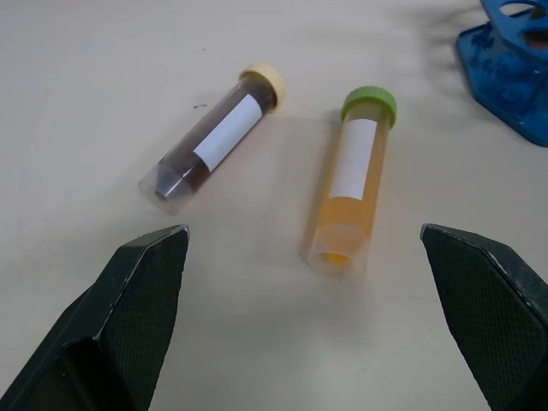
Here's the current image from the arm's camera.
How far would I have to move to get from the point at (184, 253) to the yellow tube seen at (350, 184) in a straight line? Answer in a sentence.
The point at (184, 253) and the yellow tube seen at (350, 184) sit about 9.9 cm from each other.
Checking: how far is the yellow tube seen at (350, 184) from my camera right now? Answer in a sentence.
The depth of the yellow tube seen at (350, 184) is 17.0 cm.
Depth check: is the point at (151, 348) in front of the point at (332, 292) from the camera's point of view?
yes
